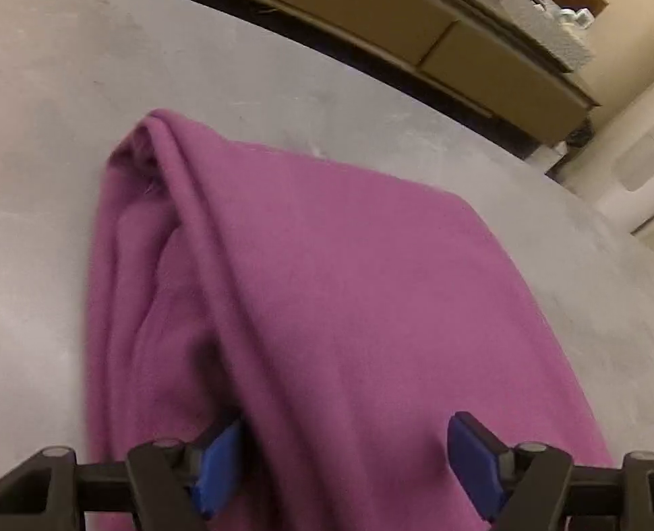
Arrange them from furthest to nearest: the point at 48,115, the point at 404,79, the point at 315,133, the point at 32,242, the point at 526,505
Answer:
the point at 404,79
the point at 315,133
the point at 48,115
the point at 32,242
the point at 526,505

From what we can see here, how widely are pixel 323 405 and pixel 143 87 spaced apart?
0.726ft

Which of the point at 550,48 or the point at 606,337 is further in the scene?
the point at 550,48

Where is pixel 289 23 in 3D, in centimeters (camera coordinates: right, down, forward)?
(-11.3, -69.3, 131.2)

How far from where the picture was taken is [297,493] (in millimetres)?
125

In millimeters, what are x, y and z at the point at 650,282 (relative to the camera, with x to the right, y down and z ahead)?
(409, 13, 540)

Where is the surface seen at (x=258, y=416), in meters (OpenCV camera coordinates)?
(-0.019, 0.041, 0.132)

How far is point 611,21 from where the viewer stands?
158.3 centimetres

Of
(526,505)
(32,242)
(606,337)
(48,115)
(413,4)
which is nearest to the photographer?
(526,505)

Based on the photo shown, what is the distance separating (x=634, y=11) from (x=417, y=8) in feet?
3.467

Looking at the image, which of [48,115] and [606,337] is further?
[606,337]

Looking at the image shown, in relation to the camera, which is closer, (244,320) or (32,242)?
(244,320)

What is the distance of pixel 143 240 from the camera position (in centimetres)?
18.3

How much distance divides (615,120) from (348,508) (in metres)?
2.094

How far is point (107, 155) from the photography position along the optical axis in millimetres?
222

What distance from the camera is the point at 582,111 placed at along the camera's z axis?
147.7cm

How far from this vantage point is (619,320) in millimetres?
416

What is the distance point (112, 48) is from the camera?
0.272 meters

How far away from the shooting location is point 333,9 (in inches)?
48.72

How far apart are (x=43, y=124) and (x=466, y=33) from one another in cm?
133.8

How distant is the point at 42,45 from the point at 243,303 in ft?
0.741

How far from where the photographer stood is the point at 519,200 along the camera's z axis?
43.4 centimetres

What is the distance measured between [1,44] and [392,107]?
0.303m
